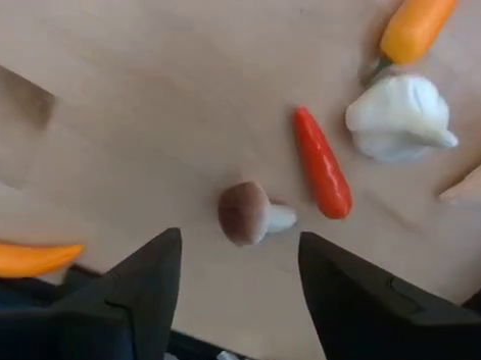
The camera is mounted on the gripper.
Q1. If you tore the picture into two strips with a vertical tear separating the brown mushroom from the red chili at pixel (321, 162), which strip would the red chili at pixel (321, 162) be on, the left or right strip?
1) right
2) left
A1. 1

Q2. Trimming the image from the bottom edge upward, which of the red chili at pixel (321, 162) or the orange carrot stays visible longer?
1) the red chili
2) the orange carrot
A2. 2

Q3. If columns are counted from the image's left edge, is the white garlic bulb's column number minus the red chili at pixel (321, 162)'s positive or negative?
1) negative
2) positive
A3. 2

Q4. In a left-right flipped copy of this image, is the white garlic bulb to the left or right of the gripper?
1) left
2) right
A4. 1

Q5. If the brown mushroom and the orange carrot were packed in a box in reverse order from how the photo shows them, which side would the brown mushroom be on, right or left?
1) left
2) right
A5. 2

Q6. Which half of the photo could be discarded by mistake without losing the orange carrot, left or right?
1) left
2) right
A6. 1

